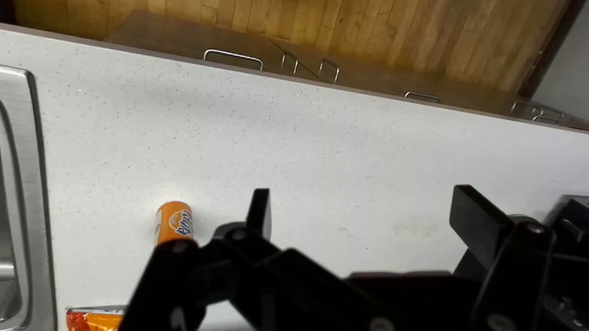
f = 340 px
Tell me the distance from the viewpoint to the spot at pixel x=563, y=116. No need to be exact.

~1452 millimeters.

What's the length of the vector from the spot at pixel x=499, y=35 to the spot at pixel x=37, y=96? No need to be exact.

~1844 millimeters.

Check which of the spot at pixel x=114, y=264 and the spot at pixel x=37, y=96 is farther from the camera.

The spot at pixel x=114, y=264.

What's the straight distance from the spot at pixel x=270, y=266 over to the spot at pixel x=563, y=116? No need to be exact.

~1802 millimeters.

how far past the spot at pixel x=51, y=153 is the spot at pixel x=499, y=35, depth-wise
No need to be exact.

~1155 millimeters.

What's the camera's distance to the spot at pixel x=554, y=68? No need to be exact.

~1695 millimeters.

